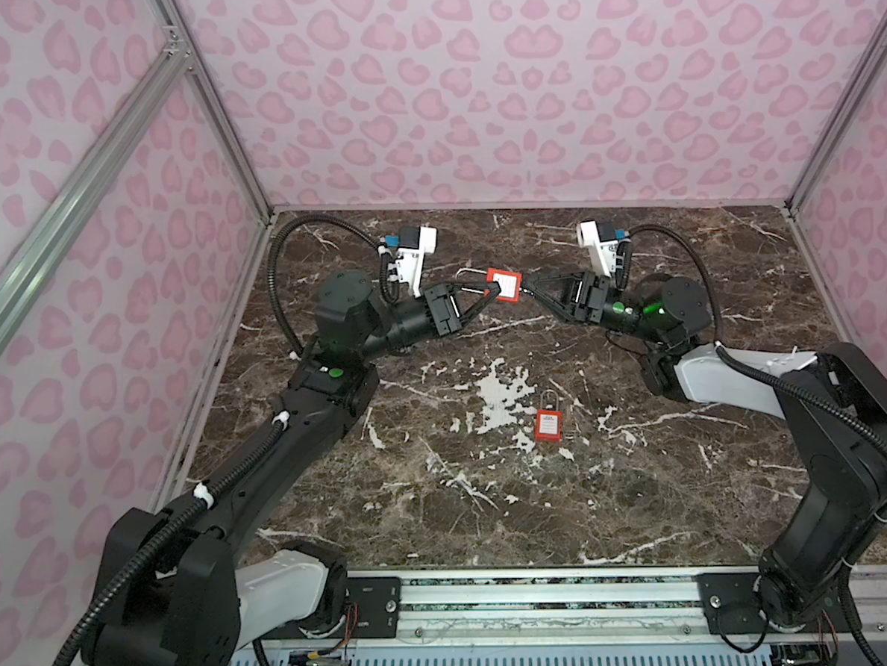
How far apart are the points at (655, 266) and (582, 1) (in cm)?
51.7
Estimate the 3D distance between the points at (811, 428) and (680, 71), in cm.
72.2
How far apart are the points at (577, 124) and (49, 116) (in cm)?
83.5
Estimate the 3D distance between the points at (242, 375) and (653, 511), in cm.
71.6
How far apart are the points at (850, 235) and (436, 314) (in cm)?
89.2
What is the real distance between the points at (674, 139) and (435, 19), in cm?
53.1
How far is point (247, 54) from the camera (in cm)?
98.9
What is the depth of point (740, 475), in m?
0.862
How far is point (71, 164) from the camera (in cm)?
73.8
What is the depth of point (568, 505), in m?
0.837
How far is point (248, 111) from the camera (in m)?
1.079
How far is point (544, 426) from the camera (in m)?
0.892
